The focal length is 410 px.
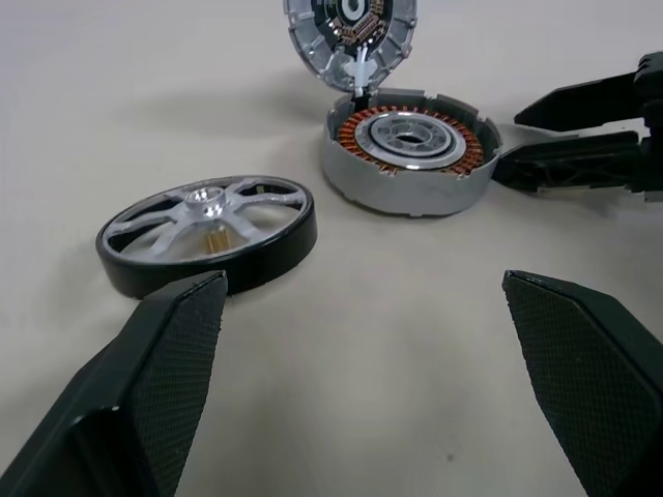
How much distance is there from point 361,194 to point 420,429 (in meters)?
0.113

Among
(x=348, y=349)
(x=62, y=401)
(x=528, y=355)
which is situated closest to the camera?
(x=62, y=401)

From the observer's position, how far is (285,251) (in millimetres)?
146

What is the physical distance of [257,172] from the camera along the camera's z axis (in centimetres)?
22.0

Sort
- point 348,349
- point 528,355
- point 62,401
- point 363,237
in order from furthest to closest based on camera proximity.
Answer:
point 363,237 > point 348,349 > point 528,355 > point 62,401

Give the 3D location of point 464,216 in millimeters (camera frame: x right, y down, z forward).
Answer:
(66, -17, 204)

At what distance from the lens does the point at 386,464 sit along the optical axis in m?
0.113

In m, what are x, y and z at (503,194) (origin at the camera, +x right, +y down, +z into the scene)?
(0.093, -0.031, 0.220)

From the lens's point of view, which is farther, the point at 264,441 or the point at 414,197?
the point at 414,197

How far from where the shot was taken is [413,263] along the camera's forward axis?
178mm

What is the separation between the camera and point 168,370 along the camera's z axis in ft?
0.223

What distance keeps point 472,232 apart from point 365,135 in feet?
0.244

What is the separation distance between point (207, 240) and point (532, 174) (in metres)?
0.166

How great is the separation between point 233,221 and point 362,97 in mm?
124

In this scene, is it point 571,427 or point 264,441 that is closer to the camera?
point 571,427

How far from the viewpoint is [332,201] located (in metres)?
0.207

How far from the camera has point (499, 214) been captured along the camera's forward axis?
0.207m

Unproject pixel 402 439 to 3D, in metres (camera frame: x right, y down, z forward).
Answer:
(0.020, 0.055, 0.118)

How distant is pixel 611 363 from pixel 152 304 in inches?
3.10

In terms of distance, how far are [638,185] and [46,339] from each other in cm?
25.7

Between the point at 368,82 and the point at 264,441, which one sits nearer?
the point at 264,441

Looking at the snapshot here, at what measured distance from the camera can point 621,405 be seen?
2.48 inches

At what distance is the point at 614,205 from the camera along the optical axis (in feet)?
0.708
